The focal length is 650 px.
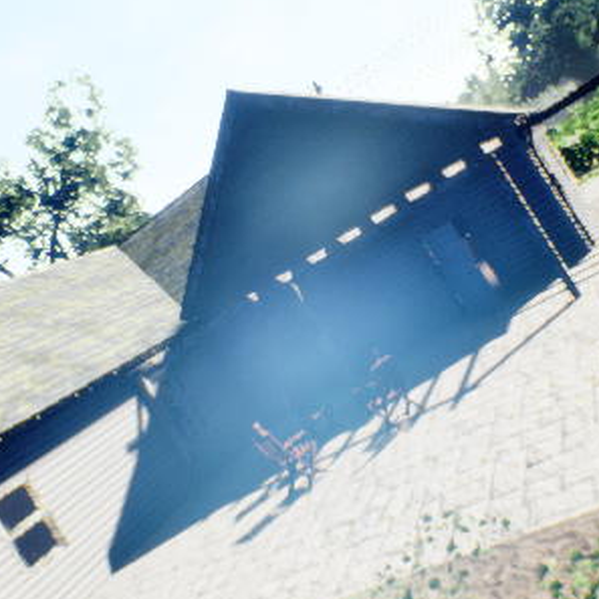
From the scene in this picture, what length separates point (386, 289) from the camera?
16.1 m

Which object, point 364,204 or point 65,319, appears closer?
point 364,204

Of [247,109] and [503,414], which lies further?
[247,109]

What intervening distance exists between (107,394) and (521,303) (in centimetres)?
938

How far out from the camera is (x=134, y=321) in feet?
59.0

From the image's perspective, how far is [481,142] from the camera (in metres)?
14.3

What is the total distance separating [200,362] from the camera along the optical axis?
59.1 ft

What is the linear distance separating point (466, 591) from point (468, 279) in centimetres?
1021

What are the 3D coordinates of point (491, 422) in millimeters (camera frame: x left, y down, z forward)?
(-2506, 1587, 8489)

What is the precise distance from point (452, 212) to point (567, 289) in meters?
4.21

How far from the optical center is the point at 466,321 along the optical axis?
15.1 meters

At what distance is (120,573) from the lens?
1277cm

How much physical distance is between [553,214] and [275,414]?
9.22 m

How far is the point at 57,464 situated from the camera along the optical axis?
13.2 metres

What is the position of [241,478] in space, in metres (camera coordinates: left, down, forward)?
(1.23, 3.77, 14.02)

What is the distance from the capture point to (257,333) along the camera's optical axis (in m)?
18.0

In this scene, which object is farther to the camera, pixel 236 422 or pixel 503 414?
pixel 236 422

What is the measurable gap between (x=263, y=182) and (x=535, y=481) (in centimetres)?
1178

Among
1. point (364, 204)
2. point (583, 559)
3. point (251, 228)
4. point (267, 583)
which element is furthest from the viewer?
point (251, 228)

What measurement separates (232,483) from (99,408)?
3.40 metres

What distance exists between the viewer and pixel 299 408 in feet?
42.8

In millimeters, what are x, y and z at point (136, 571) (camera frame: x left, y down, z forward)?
(2968, 4924, 12202)

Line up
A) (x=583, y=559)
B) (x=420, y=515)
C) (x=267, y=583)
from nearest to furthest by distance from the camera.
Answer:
(x=583, y=559), (x=420, y=515), (x=267, y=583)
